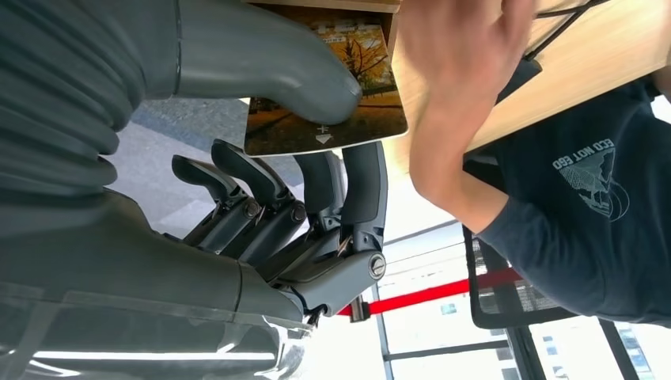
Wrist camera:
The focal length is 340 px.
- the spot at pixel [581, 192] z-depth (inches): 18.6
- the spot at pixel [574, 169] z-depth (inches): 19.3
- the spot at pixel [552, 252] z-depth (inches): 17.4
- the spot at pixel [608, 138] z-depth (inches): 19.1
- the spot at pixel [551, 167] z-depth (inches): 20.1
